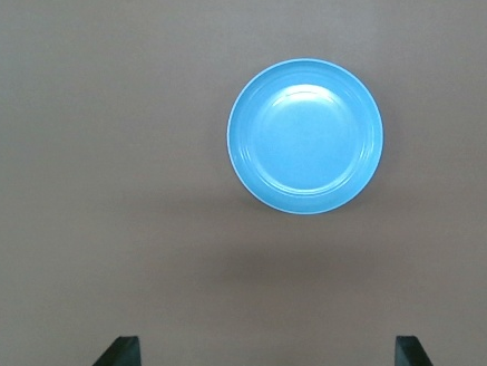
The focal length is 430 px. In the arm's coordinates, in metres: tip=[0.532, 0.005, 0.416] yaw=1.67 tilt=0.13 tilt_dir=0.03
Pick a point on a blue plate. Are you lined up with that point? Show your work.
Blue plate: at (304, 121)
Spot straight below the gripper: (291, 161)
Error right in the picture: about 0.019 m
Error up in the picture: about 0.052 m
Picture right, in the arm's axes = (cos(yaw), sin(yaw)) = (cos(1.67), sin(1.67)) = (-0.099, 0.995)
Picture up, in the arm's axes = (-sin(yaw), cos(yaw)) = (-0.995, -0.099)
Move = error right * picture right + error up * picture up = 0.019 * (-0.099, 0.995) + 0.052 * (-0.995, -0.099) = (-0.054, 0.014) m
Target = tip + move = (0.532, 0.005) + (-0.054, 0.014) = (0.478, 0.019) m
Distance to move = sqrt((-0.054)^2 + 0.014^2) = 0.056 m
Lined up (within 0.02 m)? 0.056 >= 0.02, so no
